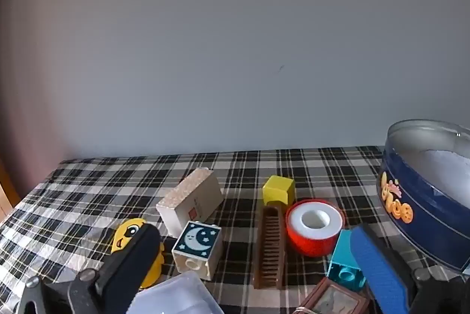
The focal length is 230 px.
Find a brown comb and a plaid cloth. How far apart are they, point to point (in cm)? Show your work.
Brown comb: at (270, 248), depth ≈ 18.6 cm
Plaid cloth: at (68, 241), depth ≈ 19.9 cm
Gap across the image ≈ 24.2 cm
Depth gap = 19.9 − 18.6 = 1.3 cm
Straight-line distance = √(gap across the image² + depth gap²) = √(24.2² + 1.3²) = 24.2 cm
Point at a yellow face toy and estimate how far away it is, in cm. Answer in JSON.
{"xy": [124, 233], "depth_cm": 17.9}
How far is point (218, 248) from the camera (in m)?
0.184
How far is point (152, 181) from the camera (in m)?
0.316
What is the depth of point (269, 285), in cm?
15.9
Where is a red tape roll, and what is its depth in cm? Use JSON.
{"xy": [314, 221], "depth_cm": 20.6}
